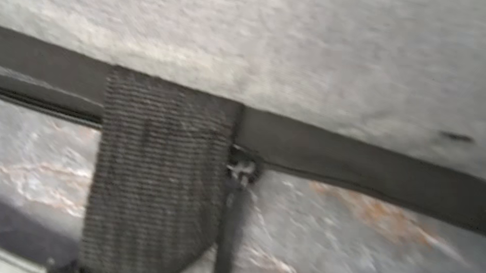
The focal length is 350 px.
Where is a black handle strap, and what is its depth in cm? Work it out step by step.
Pixel: (154, 182)
Endpoints: (90, 186), (219, 226)
Span in pixels = √((219 − 90)² + (226 − 186)²) = 135 px
Real span ≈ 3.8 cm
Depth = focal length × real span / span in pixels = 350 × 3.8 / 135 = 9.9 cm
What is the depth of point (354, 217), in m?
0.102
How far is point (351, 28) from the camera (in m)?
0.094
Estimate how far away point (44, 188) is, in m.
0.116
